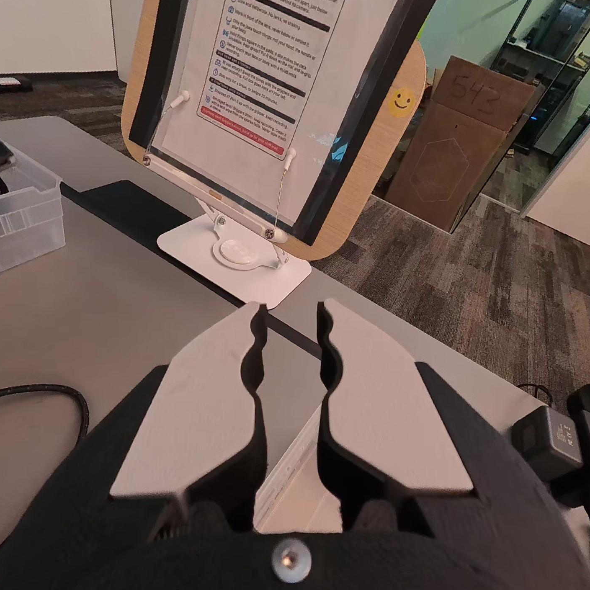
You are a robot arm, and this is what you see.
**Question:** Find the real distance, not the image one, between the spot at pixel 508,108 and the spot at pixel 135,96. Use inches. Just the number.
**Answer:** 95

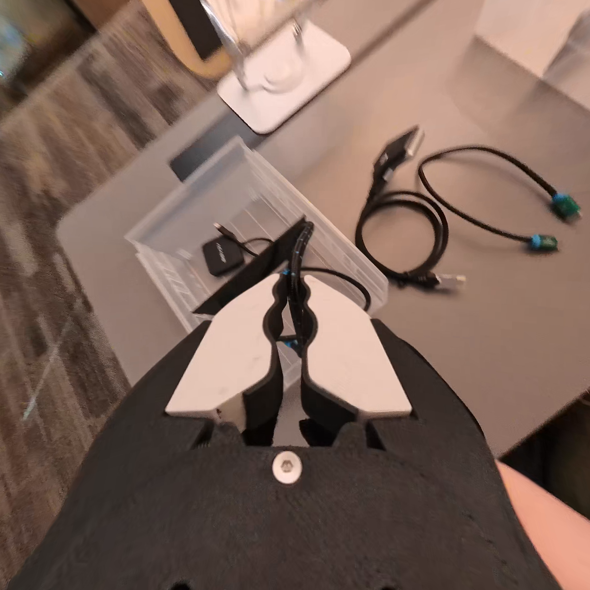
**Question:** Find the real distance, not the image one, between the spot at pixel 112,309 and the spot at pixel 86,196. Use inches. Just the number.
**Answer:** 63

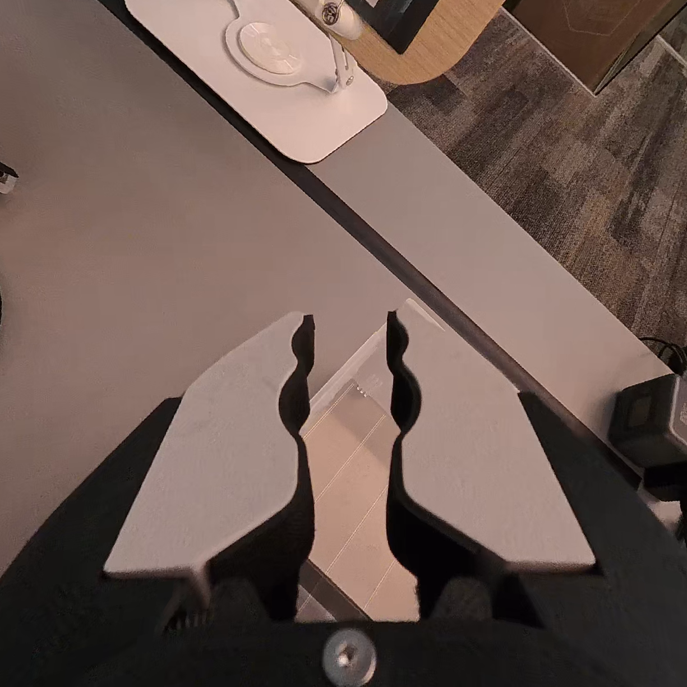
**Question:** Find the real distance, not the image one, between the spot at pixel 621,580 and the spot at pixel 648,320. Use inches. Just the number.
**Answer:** 80

